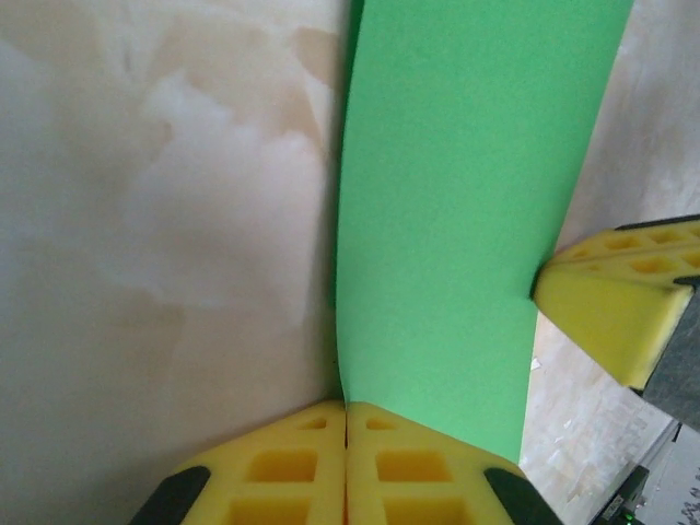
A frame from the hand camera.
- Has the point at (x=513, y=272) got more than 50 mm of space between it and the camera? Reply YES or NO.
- YES
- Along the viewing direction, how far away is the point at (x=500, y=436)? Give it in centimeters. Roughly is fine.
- The point at (x=500, y=436) sits about 16 cm away.
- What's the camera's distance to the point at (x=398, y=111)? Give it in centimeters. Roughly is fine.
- The camera is 8 cm from the point at (x=398, y=111).
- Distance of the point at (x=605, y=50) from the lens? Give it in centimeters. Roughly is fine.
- 12 cm or so.
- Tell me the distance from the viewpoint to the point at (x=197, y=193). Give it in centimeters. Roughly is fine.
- Approximately 6 cm.
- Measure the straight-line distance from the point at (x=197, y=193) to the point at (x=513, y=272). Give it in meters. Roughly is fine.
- Around 0.10 m, point to point.
